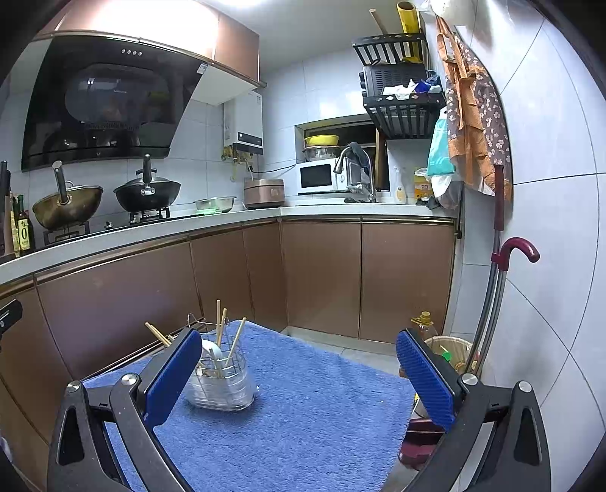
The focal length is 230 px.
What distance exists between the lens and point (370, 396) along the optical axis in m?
0.385

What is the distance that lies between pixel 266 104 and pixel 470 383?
220.9cm

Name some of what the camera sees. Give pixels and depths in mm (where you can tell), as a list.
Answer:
- white spoon [212, 352]: 336 mm
- blue towel-covered table [303, 416]: 353 mm
- wastebasket [455, 352]: 761 mm
- clear utensil holder [223, 386]
- cane [503, 280]

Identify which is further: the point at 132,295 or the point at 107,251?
the point at 132,295

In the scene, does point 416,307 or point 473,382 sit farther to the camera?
point 416,307

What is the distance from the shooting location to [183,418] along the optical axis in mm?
328

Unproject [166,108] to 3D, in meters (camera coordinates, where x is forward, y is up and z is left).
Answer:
(0.846, 0.790, 0.675)

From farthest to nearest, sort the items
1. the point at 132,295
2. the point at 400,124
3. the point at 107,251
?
the point at 400,124 → the point at 132,295 → the point at 107,251

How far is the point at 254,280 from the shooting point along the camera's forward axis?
3.673ft

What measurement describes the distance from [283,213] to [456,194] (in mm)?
874

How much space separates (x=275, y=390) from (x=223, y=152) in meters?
1.635

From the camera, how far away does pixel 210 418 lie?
34.0 cm

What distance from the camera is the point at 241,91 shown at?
1.218 m

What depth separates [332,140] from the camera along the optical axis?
5.260 feet

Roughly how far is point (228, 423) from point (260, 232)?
2.984 feet

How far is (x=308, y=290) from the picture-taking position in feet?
4.291

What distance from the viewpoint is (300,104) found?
1578mm

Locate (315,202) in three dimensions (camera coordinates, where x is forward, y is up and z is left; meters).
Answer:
(1.733, 0.466, -0.124)
